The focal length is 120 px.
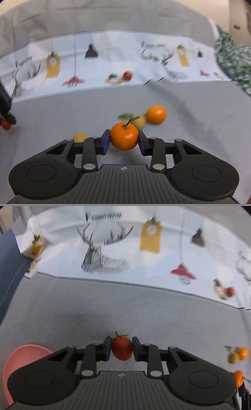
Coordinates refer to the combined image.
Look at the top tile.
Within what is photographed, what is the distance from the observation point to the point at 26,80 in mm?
348

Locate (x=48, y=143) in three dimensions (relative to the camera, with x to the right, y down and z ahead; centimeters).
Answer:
(-13.6, 6.8, 17.0)

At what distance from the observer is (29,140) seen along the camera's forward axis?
0.166 metres

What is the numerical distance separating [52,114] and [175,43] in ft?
2.020

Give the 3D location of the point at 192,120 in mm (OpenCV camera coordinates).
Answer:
(142, 32, 218)

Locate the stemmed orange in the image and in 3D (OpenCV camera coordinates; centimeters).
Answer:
[124, 136], at (-0.1, 3.3, 11.9)

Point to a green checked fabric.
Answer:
[233, 63]

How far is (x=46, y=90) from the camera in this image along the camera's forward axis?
0.318m

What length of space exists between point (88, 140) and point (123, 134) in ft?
0.133

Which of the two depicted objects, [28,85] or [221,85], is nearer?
[28,85]

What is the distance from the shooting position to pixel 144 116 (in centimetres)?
23.6

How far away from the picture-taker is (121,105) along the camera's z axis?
0.270 metres

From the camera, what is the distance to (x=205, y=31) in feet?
1.916

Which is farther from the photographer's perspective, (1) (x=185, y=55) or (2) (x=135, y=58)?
(1) (x=185, y=55)

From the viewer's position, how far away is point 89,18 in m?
0.386

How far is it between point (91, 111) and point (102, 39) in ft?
1.136

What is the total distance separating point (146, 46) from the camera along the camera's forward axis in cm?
49.6

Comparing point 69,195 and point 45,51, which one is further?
point 45,51

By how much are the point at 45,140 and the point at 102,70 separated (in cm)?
31.8

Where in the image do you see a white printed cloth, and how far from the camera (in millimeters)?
(119, 63), 455 millimeters
